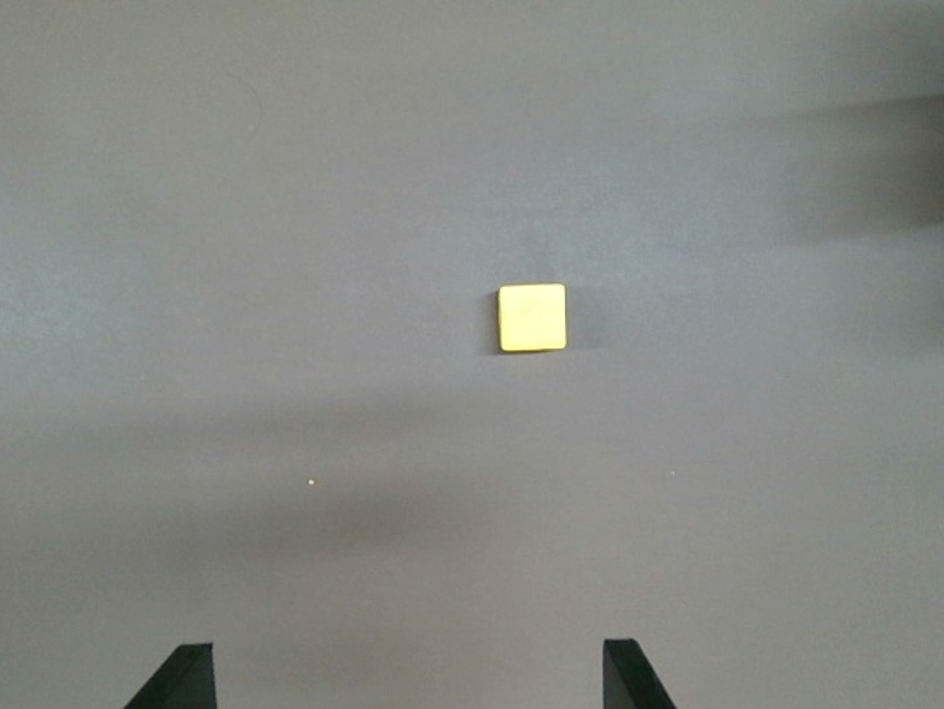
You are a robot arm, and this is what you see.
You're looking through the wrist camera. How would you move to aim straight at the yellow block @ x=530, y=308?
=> Right: 2.8 inches, up: 3.9 inches.
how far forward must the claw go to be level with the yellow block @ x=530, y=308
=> 13.8 inches.
